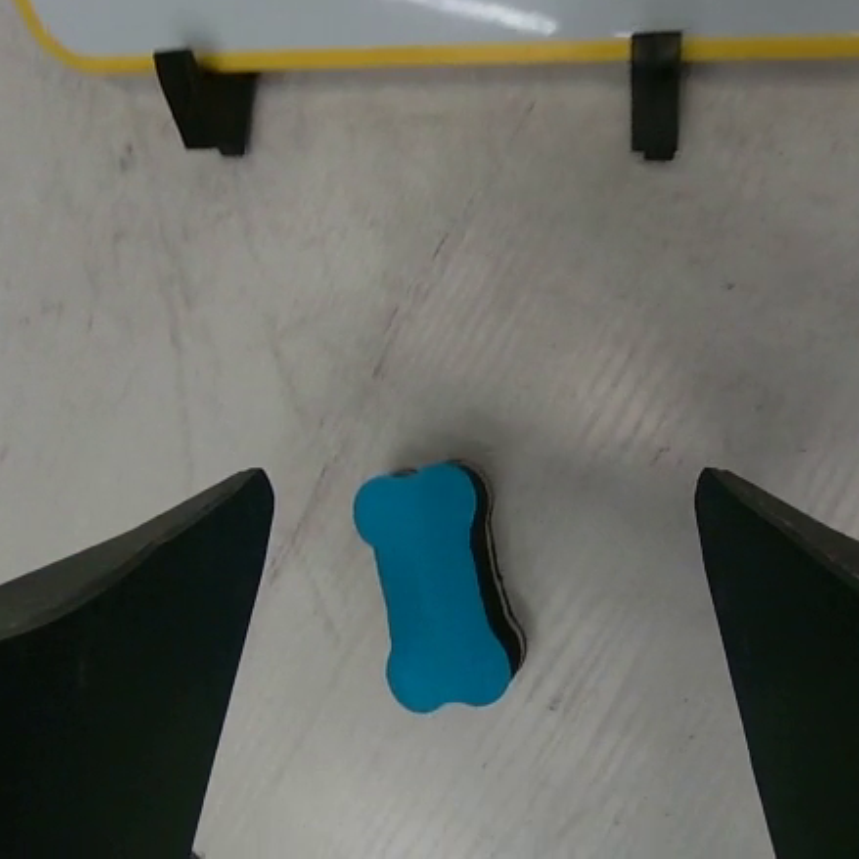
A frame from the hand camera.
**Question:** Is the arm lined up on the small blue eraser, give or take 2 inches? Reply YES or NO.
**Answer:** NO

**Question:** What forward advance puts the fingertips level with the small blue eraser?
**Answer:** Roughly 0.3 inches ahead of the tips.

